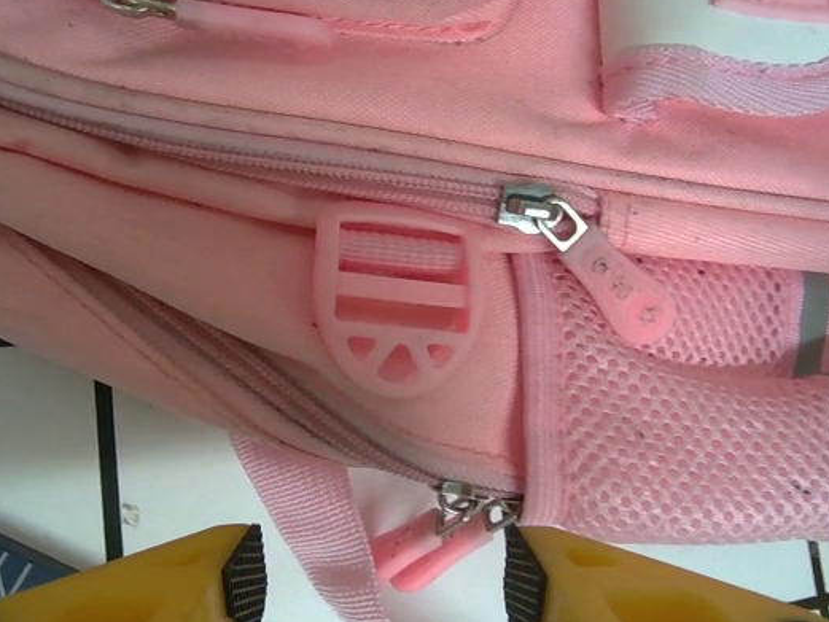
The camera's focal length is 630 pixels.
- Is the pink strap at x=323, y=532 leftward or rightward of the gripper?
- Left.
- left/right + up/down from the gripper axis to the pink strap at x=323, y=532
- Left: 14 millimeters, then down: 37 millimeters.
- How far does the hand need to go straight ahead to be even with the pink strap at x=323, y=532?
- 42 millimeters.
